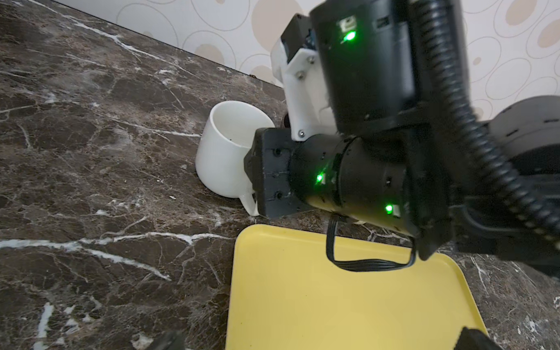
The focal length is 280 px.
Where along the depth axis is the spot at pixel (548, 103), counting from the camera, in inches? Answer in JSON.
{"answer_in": 4.9}

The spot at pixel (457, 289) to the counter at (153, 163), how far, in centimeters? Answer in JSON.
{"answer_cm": 48.9}

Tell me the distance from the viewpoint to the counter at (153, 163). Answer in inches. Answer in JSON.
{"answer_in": 15.0}

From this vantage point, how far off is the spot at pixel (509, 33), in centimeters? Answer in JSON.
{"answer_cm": 54.9}

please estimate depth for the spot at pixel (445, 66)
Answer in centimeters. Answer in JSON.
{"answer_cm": 10.4}

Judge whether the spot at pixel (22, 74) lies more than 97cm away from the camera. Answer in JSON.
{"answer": false}

